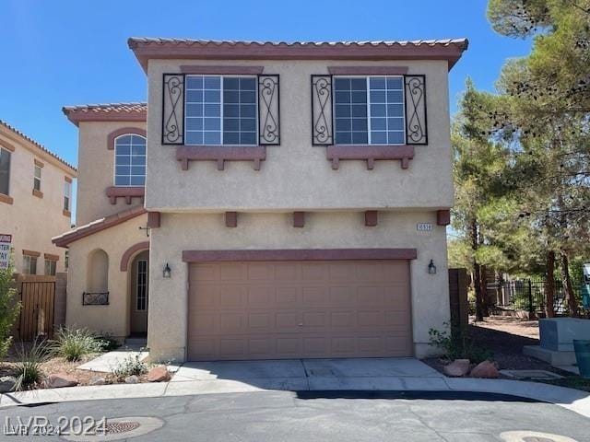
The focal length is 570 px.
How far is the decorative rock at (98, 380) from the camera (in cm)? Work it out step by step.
Opposite edges: (89, 382), (106, 381)
True size ≈ 31.4 cm
Size in pixels = √((106 − 89)² + (382 − 381)²) = 17 px
Depth = focal length × true size / size in pixels = 570 × 31.4 / 17 = 1052.8 cm
